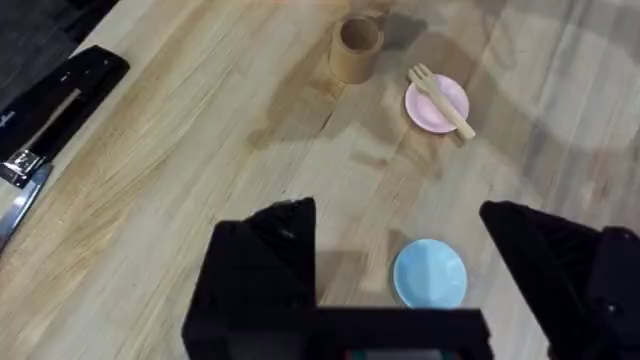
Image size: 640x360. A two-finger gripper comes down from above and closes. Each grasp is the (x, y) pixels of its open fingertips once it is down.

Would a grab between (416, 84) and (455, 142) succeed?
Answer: No

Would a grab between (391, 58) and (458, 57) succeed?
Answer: No

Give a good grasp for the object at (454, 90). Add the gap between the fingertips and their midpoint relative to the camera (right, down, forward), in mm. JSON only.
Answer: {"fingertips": [[402, 90], [469, 118]], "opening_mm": 90, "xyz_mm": [148, -99, 454]}

